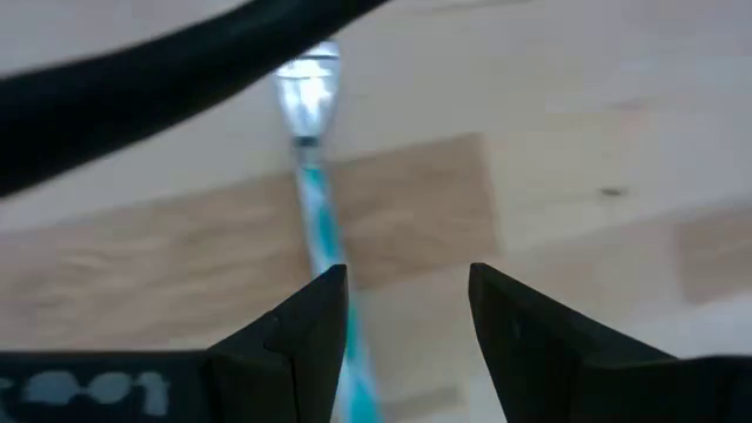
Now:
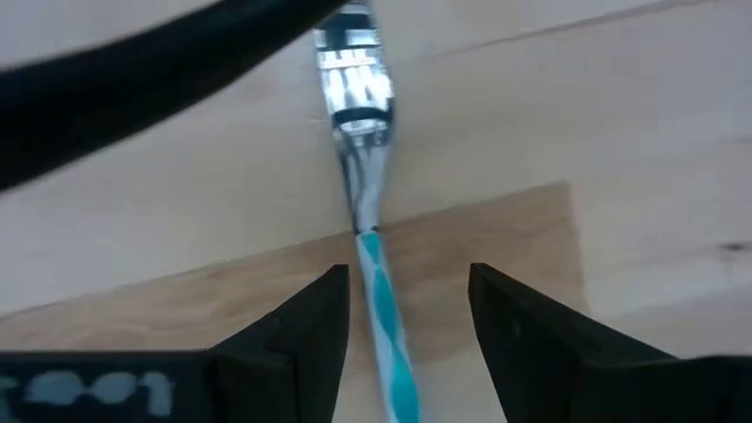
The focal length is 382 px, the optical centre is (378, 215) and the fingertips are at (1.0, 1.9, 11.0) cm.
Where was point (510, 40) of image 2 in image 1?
[430, 9]
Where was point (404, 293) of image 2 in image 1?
[343, 228]
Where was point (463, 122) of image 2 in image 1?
[391, 77]
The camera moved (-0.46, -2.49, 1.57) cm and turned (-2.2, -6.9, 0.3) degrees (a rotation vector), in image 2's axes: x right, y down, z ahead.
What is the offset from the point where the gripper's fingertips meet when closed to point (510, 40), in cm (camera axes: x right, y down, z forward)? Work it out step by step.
In image 1: (430, 9)
Lens distortion: small
Corrected for the turn = (430, 9) rotated by (2.2, 6.9, -0.3) degrees = (478, -16)
Disparity in y = -16 - 40 = -56 px
Pixels from centre = -16 - 215 = -231 px
Depth = (focal length * move down - pixels from centre * move ahead) / disparity = (382 * (-2.49) - (-231) * 1.57) / (-56) = (-951.18 - (-362.67)) / (-56) = -588.51 / (-56) = 10.5 cm
Right of the camera = (x - centre x) * depth / focal length = (510 - 378) * 10.5 / 382 = 3.6 cm
Down from the camera = (y - centre y) * depth / focal length = (40 - 215) * 10.5 / 382 = -4.8 cm
From the fingertips = (right, down, depth) - fingertips = (3.6, -4.8, 10.5) - (1.0, 1.9, 11.0) = (2.6, -6.7, -0.5) cm
Between the fingers? no
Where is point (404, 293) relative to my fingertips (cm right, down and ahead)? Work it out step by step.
In image 1: (343, 228)
Lens distortion: small
Corrected for the turn = (343, 228) rotated by (2.2, 6.9, -0.3) degrees = (389, 213)
Disparity in y = 213 - 293 = -80 px
Pixels from centre = 213 - 215 = -2 px
Depth = (focal length * move down - pixels from centre * move ahead) / disparity = (382 * (-2.49) - (-2) * 1.57) / (-80) = (-951.18 - (-3.14)) / (-80) = -948.04 / (-80) = 11.9 cm
Right of the camera = (x - centre x) * depth / focal length = (404 - 378) * 11.9 / 382 = 0.8 cm
Down from the camera = (y - centre y) * depth / focal length = (293 - 215) * 11.9 / 382 = 2.4 cm
From the fingertips = (right, down, depth) - fingertips = (0.8, 2.4, 11.9) - (1.0, 1.9, 11.0) = (-0.2, 0.5, 0.9) cm
Between the fingers? maybe
